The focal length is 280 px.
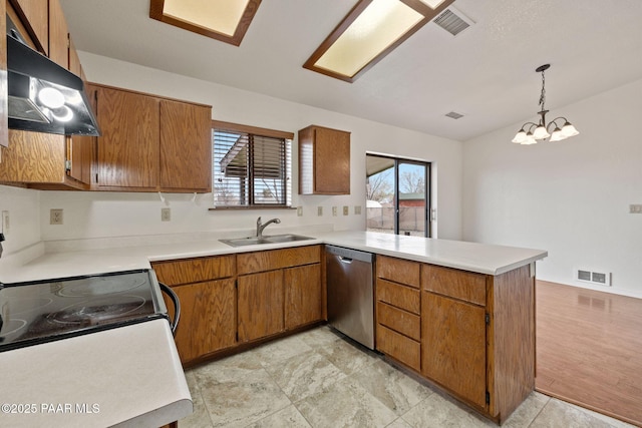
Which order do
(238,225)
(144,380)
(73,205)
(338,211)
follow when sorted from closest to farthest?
1. (144,380)
2. (73,205)
3. (238,225)
4. (338,211)

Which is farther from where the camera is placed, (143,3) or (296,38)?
(296,38)

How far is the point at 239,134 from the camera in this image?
2.87m

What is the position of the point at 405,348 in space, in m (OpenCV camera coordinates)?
(0.60, 0.95, 1.95)

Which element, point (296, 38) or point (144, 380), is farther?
point (296, 38)

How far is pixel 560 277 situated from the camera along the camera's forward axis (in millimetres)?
4242

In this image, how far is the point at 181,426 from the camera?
1562mm

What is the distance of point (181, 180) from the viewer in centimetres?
226

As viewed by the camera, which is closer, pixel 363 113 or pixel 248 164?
pixel 248 164

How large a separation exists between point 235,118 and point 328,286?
75.1 inches

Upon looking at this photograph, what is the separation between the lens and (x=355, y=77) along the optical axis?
290cm

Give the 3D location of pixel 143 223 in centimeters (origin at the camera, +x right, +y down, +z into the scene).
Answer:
(-152, 8, 239)

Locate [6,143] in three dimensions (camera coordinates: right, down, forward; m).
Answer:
(-0.76, -0.17, 0.67)

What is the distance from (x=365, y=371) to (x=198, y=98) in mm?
2765

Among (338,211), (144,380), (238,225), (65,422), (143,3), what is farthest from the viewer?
(338,211)

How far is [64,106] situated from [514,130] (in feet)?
18.4

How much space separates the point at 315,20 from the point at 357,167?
1.95 m

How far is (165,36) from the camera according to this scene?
2066 millimetres

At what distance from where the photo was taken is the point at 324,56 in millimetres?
2588

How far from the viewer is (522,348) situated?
5.59 feet

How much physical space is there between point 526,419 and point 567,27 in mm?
3104

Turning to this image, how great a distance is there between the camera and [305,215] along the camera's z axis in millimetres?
3287

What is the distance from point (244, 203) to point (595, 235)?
15.7 feet
